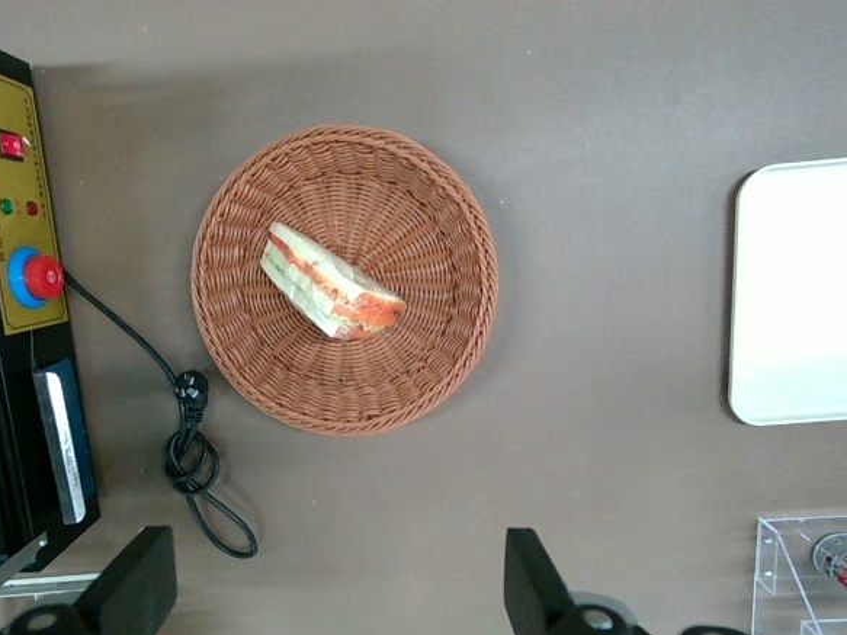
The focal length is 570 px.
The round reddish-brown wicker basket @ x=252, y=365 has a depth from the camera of 22.6 inches.
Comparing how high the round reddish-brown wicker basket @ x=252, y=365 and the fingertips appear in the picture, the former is higher.
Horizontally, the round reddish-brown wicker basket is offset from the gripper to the left.
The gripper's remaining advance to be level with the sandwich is 12.8 inches.
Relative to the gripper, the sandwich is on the left.
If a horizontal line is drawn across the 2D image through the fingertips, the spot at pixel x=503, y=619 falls below it.
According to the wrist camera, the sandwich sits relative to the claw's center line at 2.4 inches up.
